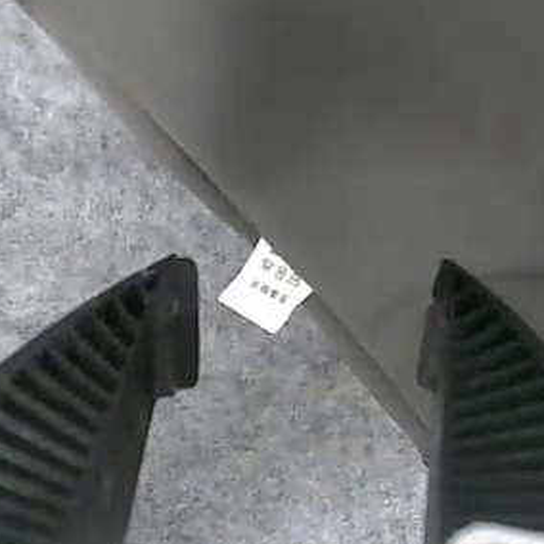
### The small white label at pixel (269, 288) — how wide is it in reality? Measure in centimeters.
1.2

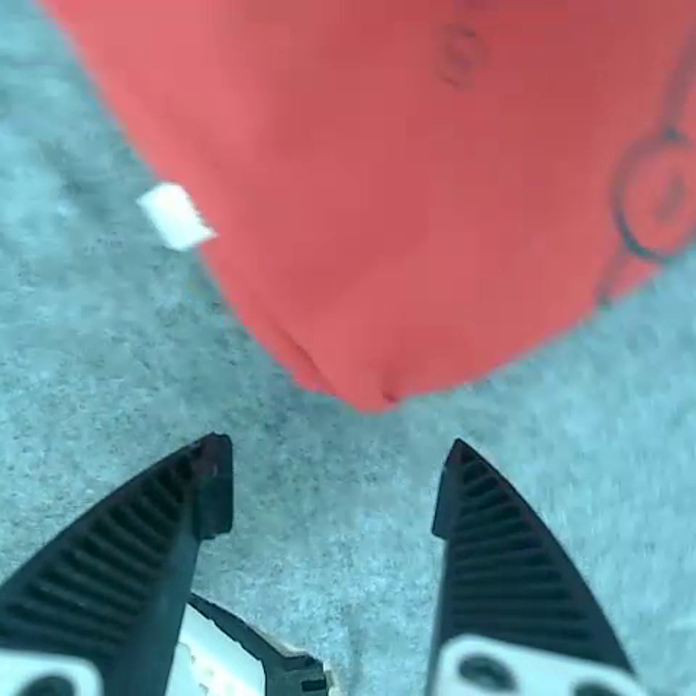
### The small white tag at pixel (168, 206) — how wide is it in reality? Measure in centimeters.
1.6

